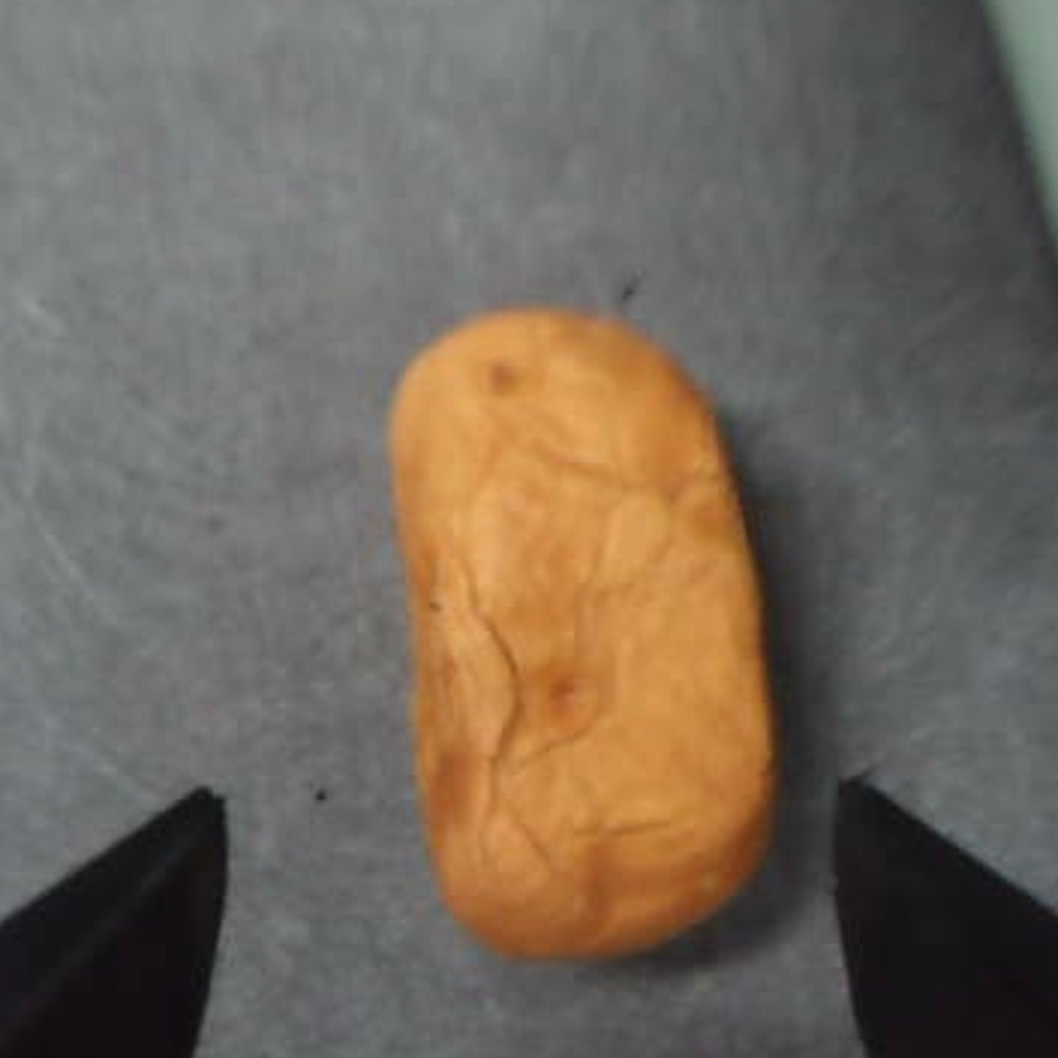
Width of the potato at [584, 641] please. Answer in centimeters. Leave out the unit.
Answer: 4.6
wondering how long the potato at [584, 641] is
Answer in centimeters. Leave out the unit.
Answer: 8.9
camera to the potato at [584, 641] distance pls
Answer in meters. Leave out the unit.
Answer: 0.174
